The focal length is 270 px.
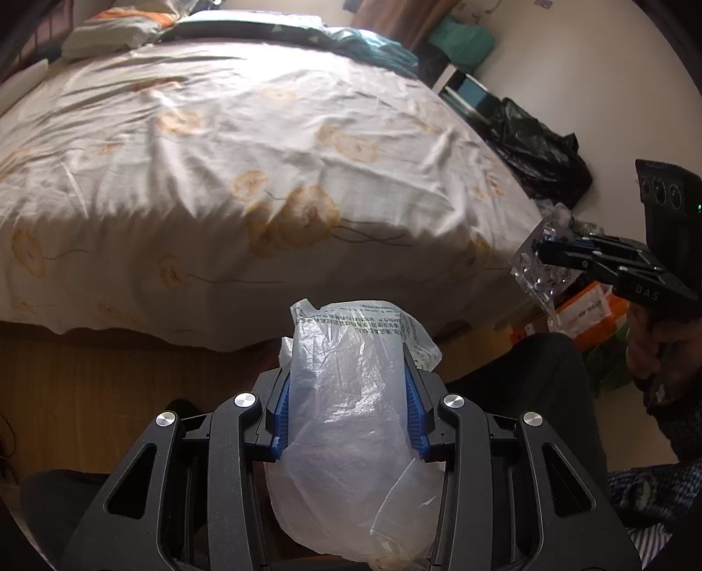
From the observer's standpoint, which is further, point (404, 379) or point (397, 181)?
point (397, 181)

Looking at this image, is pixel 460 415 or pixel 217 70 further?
pixel 217 70

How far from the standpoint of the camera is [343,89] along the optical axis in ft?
1.545

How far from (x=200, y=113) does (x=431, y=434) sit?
0.412 meters

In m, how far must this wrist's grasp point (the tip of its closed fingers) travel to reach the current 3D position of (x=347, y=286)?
0.191

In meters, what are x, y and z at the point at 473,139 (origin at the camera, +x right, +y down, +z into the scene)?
(0.355, -0.419, 0.627)

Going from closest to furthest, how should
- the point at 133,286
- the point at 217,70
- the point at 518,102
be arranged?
the point at 133,286, the point at 217,70, the point at 518,102

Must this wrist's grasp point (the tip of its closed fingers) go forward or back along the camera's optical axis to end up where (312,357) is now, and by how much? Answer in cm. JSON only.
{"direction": "back", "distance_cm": 3.6}

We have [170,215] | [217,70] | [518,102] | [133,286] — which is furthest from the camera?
[518,102]

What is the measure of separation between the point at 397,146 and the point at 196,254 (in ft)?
1.100

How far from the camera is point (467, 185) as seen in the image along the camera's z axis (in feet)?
1.349

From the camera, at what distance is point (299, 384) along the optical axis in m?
0.089

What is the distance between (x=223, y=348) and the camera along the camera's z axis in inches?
15.35

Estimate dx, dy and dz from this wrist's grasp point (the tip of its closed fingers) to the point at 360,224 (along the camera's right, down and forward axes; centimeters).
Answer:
(1.2, -9.6, 13.0)

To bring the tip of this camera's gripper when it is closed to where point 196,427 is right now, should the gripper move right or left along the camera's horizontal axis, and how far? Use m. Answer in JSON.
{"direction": "left", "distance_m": 0.049}

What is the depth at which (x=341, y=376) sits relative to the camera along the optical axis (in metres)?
0.090

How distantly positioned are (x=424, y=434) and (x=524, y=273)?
0.565 ft

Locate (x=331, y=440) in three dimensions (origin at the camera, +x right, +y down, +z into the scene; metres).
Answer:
(-0.005, 0.049, 0.076)

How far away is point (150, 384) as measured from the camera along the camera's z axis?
524mm

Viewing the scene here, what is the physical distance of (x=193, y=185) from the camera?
0.209 metres

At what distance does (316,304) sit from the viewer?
0.337 metres

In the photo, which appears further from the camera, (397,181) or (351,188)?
(397,181)

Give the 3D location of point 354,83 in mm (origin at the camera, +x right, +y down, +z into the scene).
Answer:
(16, -498, 527)

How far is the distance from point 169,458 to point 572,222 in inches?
50.51

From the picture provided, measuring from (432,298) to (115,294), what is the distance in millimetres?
436

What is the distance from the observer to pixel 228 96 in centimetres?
31.8

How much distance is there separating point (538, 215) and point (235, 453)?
2.390ft
